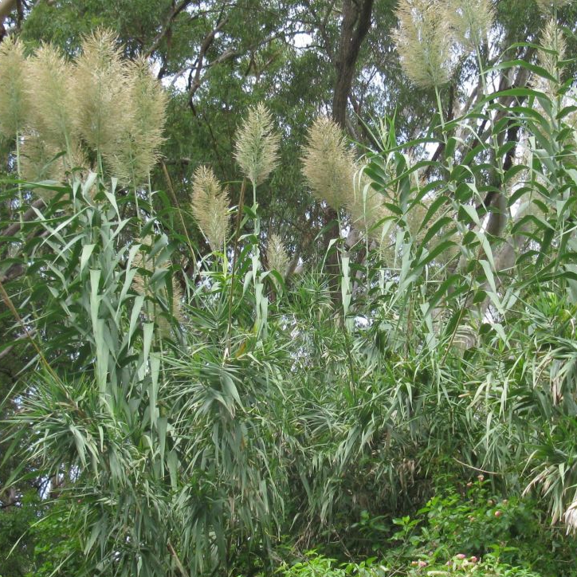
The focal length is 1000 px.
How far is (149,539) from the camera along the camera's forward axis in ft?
14.4

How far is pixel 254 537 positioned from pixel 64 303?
139 centimetres

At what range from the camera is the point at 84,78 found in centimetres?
482

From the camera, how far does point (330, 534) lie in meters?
4.86

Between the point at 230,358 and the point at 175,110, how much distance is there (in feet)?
25.4

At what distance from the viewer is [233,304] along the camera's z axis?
4918 millimetres

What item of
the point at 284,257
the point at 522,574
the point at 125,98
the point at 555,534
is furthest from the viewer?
the point at 284,257

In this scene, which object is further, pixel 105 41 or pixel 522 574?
pixel 105 41

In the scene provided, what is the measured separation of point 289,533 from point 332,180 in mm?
1909

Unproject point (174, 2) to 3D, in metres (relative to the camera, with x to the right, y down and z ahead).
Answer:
(-1.47, -3.66, 12.77)

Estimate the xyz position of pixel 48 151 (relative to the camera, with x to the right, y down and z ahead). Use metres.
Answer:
(-1.24, -0.71, 5.21)

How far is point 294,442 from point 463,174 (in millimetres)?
1478

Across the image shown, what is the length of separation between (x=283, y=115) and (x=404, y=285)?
8.47 m

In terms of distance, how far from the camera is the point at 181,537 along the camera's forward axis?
4412mm

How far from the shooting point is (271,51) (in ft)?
44.8

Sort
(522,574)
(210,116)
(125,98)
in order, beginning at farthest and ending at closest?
(210,116) > (125,98) > (522,574)

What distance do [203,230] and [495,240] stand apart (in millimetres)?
1595

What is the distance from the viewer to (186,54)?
12.6 meters

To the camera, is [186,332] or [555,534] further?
[186,332]

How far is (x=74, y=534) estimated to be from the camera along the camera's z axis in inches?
196

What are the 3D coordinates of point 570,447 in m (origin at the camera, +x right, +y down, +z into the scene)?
(1.10, 0.62, 3.92)

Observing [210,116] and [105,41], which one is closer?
[105,41]

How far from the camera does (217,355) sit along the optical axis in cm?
468
